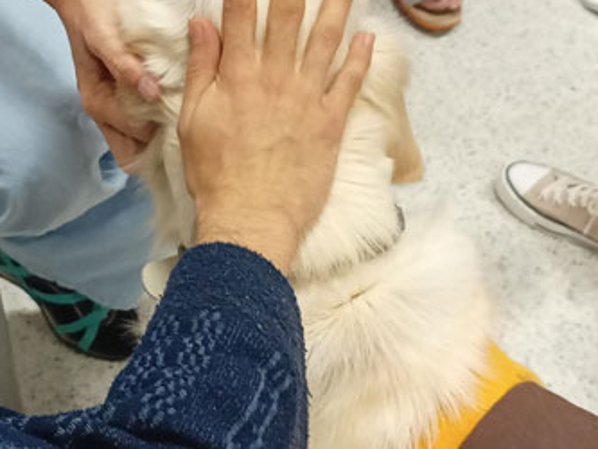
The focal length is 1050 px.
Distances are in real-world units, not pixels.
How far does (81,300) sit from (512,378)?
0.60 meters

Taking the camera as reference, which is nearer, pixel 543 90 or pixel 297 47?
pixel 297 47

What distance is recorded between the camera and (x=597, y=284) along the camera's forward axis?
4.63 feet

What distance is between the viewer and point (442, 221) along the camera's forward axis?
808 mm

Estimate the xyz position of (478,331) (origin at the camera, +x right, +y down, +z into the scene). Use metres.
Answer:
(0.13, 0.08, 0.80)

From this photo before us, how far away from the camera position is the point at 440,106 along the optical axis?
162 centimetres

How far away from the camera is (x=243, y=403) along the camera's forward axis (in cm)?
54

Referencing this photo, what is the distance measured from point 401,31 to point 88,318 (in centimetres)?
76

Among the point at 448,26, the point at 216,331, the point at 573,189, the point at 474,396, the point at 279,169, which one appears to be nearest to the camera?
the point at 216,331

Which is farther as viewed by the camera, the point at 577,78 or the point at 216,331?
the point at 577,78

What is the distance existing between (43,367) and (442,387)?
675mm

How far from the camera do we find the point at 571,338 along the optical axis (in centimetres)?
136

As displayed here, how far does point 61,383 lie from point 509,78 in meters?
0.85

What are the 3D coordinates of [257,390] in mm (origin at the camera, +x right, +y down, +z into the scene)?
(-22, 85, 545)

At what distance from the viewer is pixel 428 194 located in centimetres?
149

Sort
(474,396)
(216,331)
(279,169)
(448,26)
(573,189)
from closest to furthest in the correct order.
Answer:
(216,331) < (279,169) < (474,396) < (573,189) < (448,26)

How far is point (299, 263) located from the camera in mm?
717

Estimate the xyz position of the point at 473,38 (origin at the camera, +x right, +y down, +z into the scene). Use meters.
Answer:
(0.29, -0.31, 1.72)

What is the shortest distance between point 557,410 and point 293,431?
31 centimetres

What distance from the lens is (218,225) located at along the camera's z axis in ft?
2.07

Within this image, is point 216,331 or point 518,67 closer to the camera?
point 216,331

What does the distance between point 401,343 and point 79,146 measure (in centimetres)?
34

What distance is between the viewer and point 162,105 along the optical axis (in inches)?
28.6
